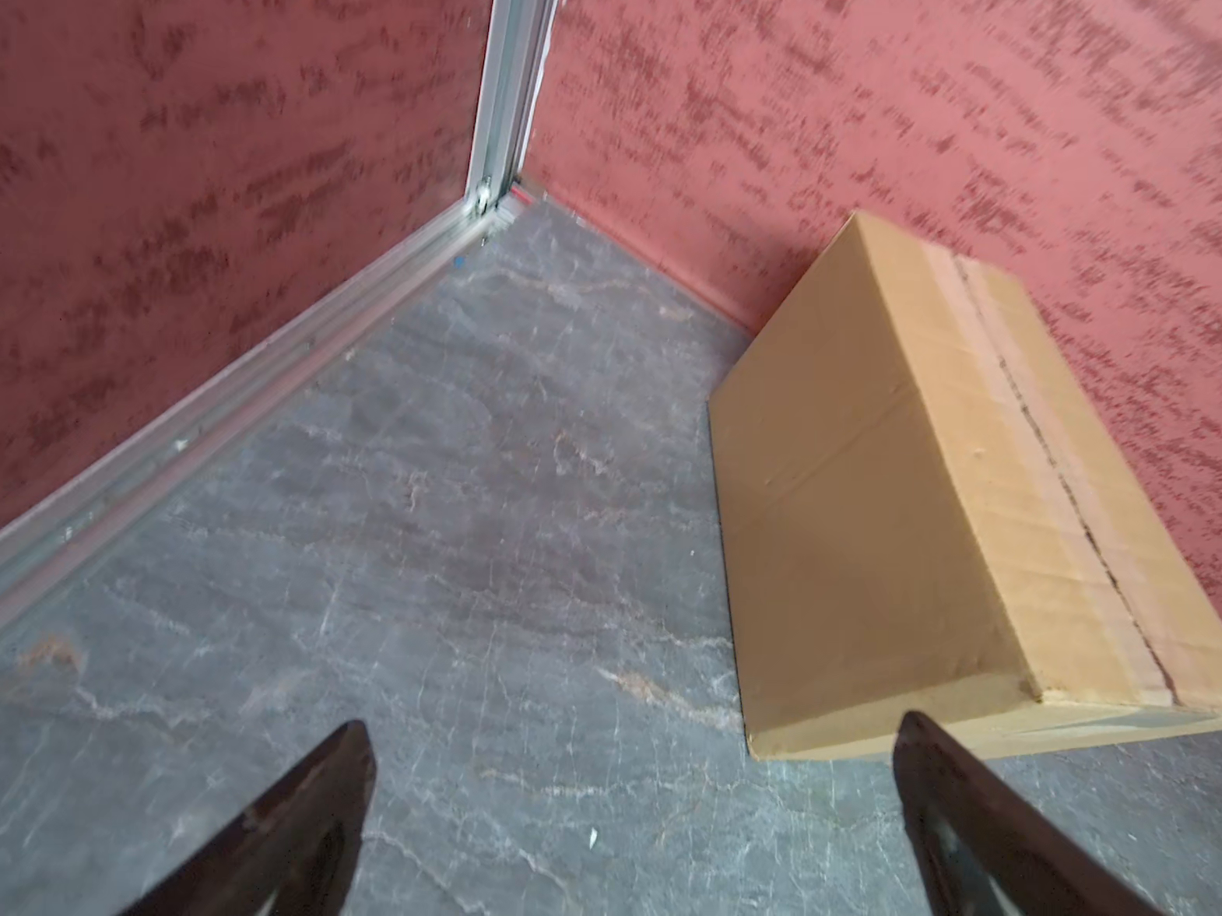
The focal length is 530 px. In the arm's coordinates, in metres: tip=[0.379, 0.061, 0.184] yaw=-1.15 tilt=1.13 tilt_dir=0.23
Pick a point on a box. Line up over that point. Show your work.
Box: pixel (944, 508)
Spot straight below the gripper: (478, 811)
Offset right in the image ≈ 0.133 m
Offset up in the image ≈ 0.082 m
Image right, in the arm's axes = (cos(yaw), sin(yaw)) = (cos(-1.15), sin(-1.15)) = (0.408, -0.913)
Image up, in the arm's axes = (-sin(yaw), cos(yaw)) = (0.913, 0.408)
Move = offset right × image right + offset up × image up = 0.133 × (0.408, -0.913) + 0.082 × (0.913, 0.408) = (0.129, -0.088) m
Target = tip + move = (0.379, 0.061) + (0.129, -0.088) = (0.508, -0.027) m
Length of the move = √(0.129² + (-0.088)²) = 0.156 m
Lined up to begin with (within 0.02 m)? 0.156 ≥ 0.02, so no
